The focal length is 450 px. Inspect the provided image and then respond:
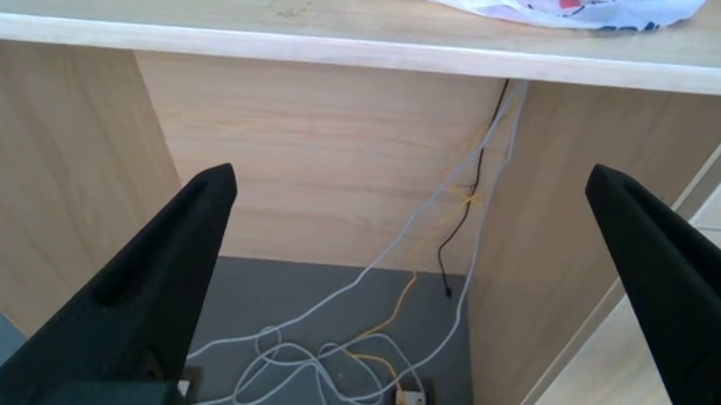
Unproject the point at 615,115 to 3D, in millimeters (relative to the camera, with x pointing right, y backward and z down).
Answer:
(288, -497, -98)

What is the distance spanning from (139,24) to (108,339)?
26.6 centimetres

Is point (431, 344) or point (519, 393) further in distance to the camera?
point (431, 344)

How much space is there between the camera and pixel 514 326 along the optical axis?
0.79m

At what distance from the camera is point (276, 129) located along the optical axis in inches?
37.71

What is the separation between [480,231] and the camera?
1076 mm

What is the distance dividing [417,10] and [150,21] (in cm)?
17.5

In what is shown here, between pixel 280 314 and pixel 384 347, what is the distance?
0.28m

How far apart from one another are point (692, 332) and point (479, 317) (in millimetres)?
1008

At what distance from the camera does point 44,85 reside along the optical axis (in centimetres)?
66.3

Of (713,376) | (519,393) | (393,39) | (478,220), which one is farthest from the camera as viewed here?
(478,220)

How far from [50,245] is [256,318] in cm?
56.6

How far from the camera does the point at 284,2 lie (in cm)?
31.7

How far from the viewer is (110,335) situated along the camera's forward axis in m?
0.08

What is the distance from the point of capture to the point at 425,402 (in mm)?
1037

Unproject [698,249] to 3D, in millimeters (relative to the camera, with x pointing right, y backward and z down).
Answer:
(73, -94, 10)

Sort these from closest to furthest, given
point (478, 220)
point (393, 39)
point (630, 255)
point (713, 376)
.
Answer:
point (713, 376) < point (630, 255) < point (393, 39) < point (478, 220)

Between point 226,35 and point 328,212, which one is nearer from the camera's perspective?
point 226,35

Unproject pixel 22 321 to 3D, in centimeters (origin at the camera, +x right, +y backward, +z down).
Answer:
(-48.0, -66.8, 16.9)

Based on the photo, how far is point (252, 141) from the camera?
98.6cm

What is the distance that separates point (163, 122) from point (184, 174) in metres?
0.15

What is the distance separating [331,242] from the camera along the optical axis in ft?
3.95

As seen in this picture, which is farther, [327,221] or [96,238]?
[327,221]
